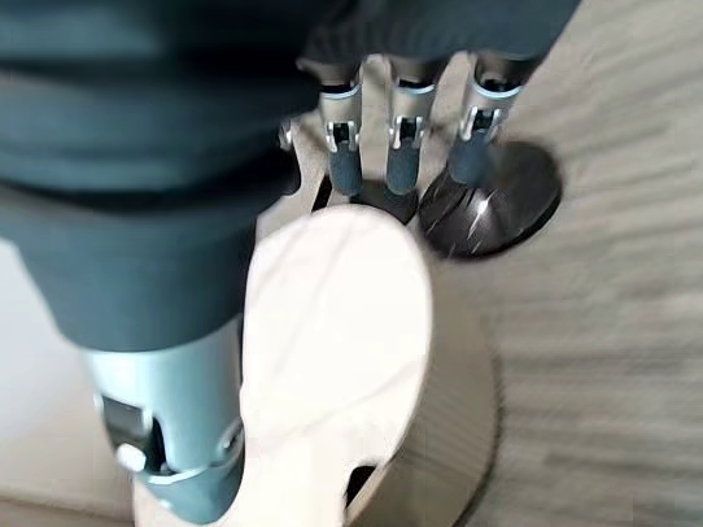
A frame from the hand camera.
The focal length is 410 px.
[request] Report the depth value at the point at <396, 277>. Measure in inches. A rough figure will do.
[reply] The depth is 20 in.
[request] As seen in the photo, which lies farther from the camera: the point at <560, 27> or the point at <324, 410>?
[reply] The point at <324, 410> is the farther one.
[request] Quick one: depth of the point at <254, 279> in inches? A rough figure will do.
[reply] I'd estimate 27 in.
